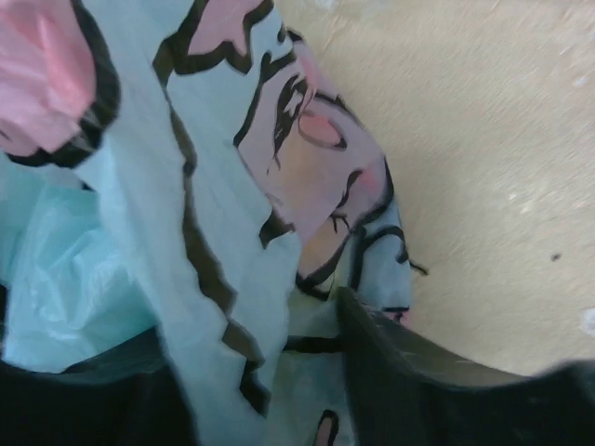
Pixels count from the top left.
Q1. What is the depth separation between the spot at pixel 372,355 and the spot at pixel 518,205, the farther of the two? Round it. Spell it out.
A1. six centimetres

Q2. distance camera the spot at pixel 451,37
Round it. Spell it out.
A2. fifteen centimetres

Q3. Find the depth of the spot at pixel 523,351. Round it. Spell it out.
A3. fifteen centimetres

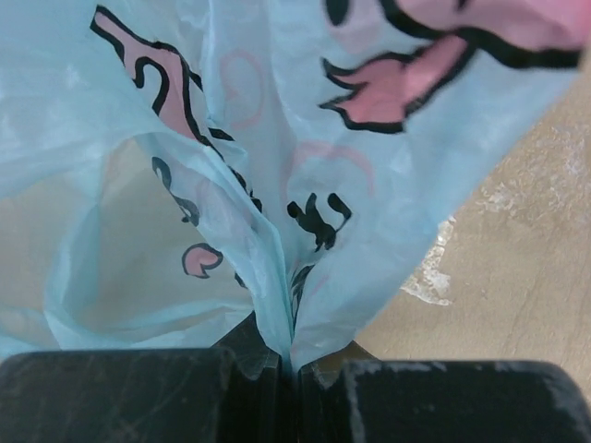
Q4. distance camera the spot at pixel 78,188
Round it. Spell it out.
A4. twenty-two centimetres

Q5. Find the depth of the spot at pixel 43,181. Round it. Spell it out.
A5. twenty-three centimetres

